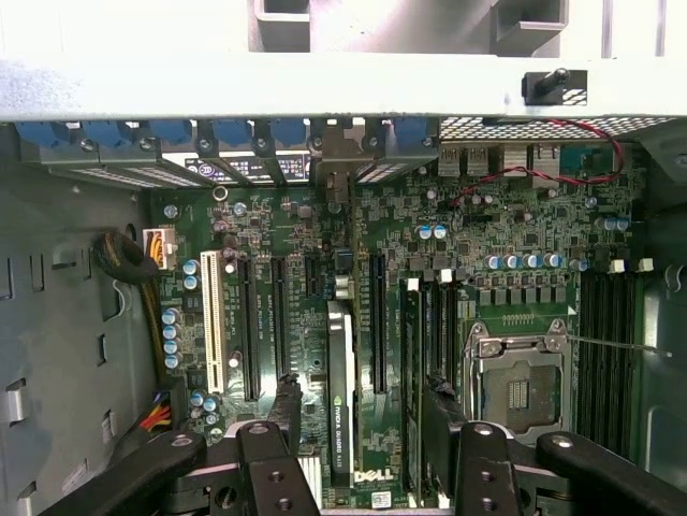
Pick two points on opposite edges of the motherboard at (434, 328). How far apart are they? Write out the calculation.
Physical span: about 27.2 cm
Edge pixels: (166, 354), (580, 314)
Span in pixels = sqrt((580 - 166)^2 + (354 - 314)^2) = 416 px
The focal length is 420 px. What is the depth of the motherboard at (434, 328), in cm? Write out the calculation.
Depth = focal length * physical span / span in pixels = 420 * 27.2 / 416 = 27.5 cm
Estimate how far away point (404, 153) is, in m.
0.156
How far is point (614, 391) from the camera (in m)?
0.289
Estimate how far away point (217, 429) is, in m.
0.270
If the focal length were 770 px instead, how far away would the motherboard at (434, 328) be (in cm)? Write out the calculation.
Depth = focal length * physical span / span in pixels = 770 * 27.2 / 416 = 50.3 cm
